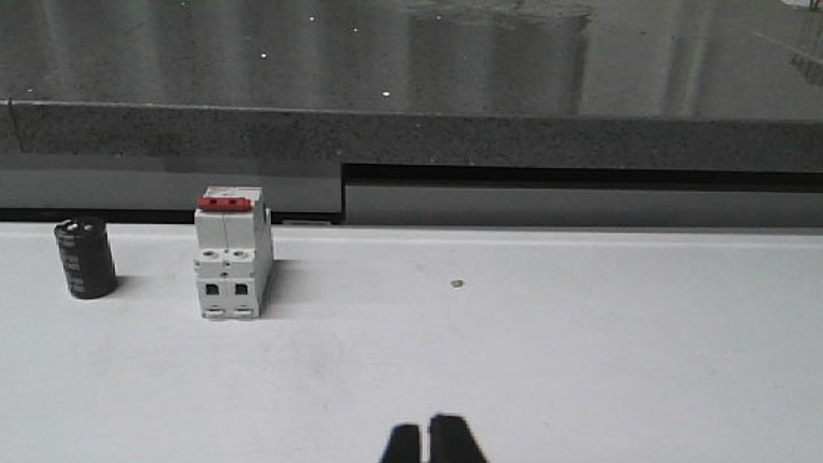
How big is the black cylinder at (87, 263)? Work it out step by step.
Physical size ≈ 5.1 cm
Endpoints: (77, 219), (96, 296)
Size in pixels = √((96 - 77)² + (296 - 219)²) = 79 px
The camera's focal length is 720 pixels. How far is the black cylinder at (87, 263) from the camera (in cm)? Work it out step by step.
Distance from the camera = focal length × physical size / size in pixels = 720 × 5.1 / 79 = 46.5 cm
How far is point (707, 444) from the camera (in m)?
0.373
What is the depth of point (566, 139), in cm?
53.3
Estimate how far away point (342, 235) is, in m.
0.566
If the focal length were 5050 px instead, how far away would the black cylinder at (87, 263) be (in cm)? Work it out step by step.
Distance from the camera = focal length × physical size / size in pixels = 5050 × 5.1 / 79 = 326.0 cm
